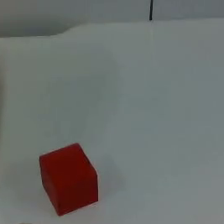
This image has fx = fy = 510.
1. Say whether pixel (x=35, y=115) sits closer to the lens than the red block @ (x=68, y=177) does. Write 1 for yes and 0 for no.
0
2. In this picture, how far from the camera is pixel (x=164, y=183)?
0.588 m.
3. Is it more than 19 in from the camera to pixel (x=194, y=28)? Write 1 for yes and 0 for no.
1
